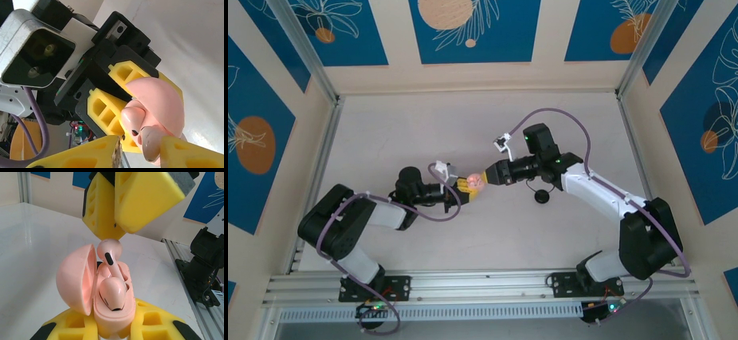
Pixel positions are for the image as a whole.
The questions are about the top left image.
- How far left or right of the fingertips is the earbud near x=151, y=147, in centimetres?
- It's 0.5 centimetres right.
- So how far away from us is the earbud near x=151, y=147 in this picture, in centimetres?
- The depth is 9.8 centimetres.
